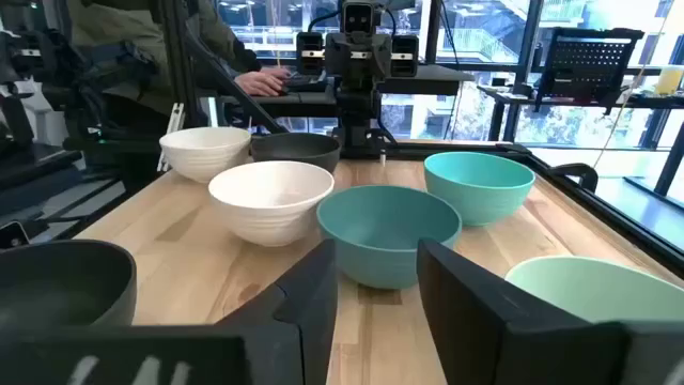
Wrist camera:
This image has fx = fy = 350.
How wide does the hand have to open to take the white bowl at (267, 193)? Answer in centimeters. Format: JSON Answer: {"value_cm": 10.9}
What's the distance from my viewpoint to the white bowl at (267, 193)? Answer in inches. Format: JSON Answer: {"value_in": 19.5}
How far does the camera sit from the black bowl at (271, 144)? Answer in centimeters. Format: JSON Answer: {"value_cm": 61.7}
